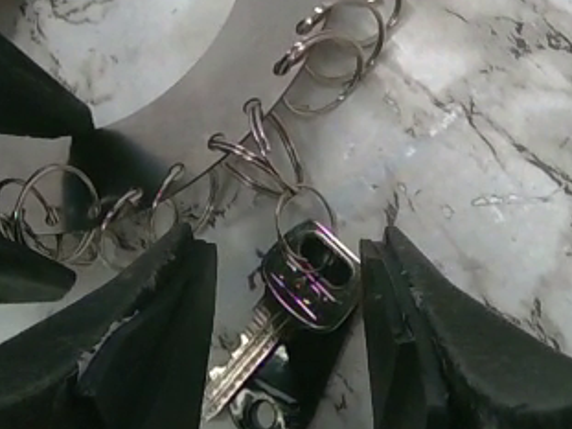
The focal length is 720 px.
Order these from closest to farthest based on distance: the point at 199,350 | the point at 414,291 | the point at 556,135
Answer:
the point at 414,291
the point at 199,350
the point at 556,135

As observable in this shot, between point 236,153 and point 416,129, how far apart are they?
43 mm

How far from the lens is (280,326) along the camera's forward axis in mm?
171

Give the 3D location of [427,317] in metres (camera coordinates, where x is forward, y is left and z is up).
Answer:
(0.094, -0.018, -0.013)

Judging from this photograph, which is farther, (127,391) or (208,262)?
(208,262)

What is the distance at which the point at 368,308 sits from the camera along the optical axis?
156 mm

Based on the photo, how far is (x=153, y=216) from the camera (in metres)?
0.190

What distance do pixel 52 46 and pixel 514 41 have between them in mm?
136

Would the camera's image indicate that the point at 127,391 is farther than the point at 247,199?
No

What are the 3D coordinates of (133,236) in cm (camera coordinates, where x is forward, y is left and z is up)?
(19.0, 3.9, -0.5)

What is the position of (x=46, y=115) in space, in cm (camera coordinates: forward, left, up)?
(16.1, 5.3, 2.2)

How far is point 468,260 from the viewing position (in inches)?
6.29

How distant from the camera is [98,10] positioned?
0.703ft

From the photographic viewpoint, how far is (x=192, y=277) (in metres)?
0.130

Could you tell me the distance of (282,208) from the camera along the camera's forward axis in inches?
7.02

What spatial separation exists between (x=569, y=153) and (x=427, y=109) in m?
0.034

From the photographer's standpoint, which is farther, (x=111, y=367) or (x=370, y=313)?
(x=370, y=313)

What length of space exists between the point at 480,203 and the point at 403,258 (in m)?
0.049

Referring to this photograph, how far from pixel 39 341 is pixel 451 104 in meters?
0.112

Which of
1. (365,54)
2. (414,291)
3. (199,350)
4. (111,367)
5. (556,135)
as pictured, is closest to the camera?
(111,367)

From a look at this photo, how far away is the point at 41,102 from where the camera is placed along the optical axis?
0.515 feet

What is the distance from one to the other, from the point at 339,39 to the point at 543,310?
80 millimetres

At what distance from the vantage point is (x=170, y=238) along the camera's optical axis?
0.451 feet
